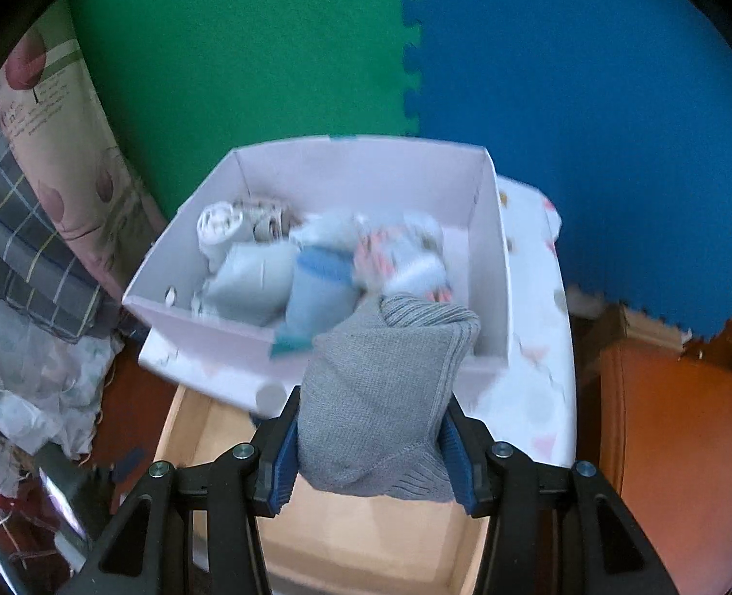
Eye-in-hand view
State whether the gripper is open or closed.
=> Partly open, gripping an item
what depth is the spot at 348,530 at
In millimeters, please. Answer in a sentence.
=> The camera sees the spot at 348,530 at a depth of 290 millimetres.
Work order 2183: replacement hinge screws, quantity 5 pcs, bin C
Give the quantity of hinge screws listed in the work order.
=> 5 pcs
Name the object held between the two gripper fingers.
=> A folded grey knitted garment
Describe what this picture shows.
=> A robot gripper holds a folded grey knitted item in front of a white box of rolled and folded clothes, with a wooden drawer below and green and blue foam mats behind.
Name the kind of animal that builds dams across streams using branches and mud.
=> Beaver
